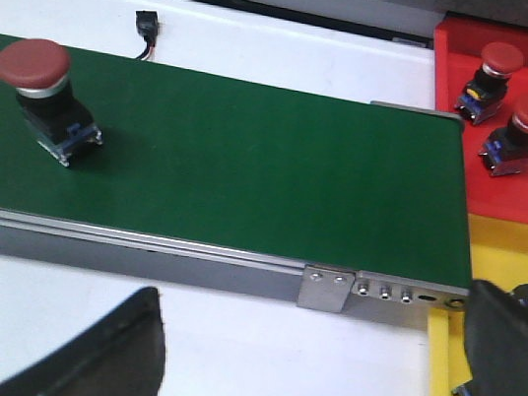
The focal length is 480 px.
Shift the hand to face the red button at <32, 63>: how much over and up or down? I need it in cm. A rough figure will do. -> Needs 16 cm left and 4 cm up to point at the red button at <32, 63>.
How far off is the yellow tray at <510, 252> from the hand's fingertips? I need it in cm. A rough figure will do. -> Looks like 33 cm.
Would the red button at <32, 63> remain out ahead of the end effector after it moves 12 cm forward? -> yes
